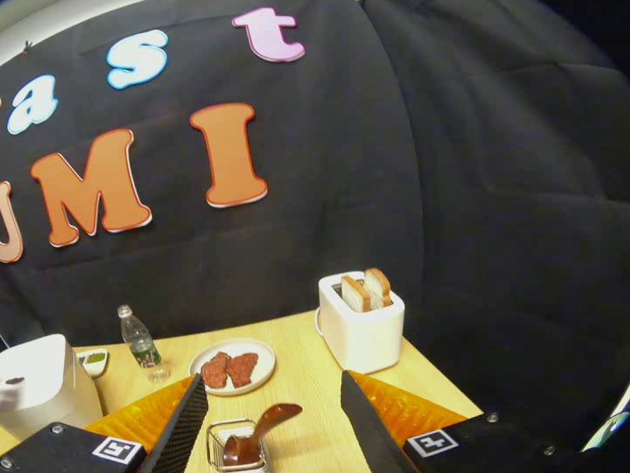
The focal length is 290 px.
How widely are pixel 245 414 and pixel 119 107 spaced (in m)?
0.886

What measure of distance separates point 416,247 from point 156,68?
1.002 m

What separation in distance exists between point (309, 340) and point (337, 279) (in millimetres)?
190

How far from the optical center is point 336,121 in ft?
2.392

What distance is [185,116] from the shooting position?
24.09 inches

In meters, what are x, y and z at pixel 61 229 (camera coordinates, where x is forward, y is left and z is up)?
(0.557, 0.715, 0.038)

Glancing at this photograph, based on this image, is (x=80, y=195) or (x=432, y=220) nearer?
(x=80, y=195)

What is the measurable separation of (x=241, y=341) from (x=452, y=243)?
665 mm

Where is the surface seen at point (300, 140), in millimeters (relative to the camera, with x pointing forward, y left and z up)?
(715, 31, 293)

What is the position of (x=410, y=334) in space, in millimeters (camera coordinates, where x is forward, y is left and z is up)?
(968, -379, -409)

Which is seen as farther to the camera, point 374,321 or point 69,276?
point 69,276

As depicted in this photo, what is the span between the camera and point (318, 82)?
2.266 feet

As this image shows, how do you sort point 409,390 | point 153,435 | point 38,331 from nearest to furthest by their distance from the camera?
point 153,435 < point 409,390 < point 38,331

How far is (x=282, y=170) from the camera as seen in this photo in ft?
2.362

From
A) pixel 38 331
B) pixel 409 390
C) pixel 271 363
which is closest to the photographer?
pixel 409 390

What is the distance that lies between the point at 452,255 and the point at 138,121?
0.977 m

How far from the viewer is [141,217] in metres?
0.635

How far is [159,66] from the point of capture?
549 millimetres

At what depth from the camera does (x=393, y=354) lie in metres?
0.491

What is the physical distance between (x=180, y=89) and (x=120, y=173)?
30.5 centimetres

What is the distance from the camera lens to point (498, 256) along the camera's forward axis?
63.3 centimetres

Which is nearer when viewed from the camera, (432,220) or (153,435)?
(153,435)

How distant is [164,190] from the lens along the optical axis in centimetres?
64.1
